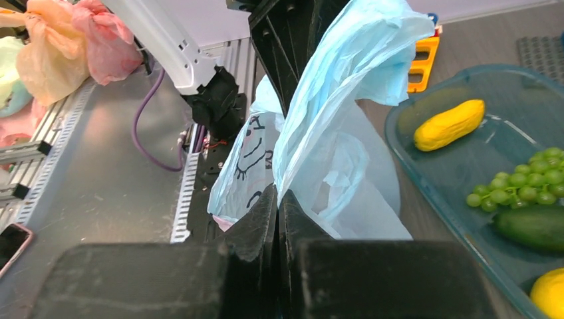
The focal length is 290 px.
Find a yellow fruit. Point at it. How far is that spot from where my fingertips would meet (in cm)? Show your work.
Where the fingertips would meet: at (277, 193), depth ≈ 14.9 cm
Yellow fruit: at (451, 124), depth ≈ 44.5 cm
Ahead = object depth − fingertip depth = 44.5 − 14.9 = 29.6 cm
Right of the fingertips ≈ 26.4 cm
Down from the fingertips ≈ -7.3 cm
Total distance = √(ahead² + right² + down²) = √(29.6² + 26.4² + (-7.3)²) = 40.3 cm
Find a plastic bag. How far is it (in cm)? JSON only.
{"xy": [112, 53], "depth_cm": 71.6}
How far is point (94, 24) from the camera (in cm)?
67.5
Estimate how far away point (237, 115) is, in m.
0.56
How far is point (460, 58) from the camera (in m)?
0.57
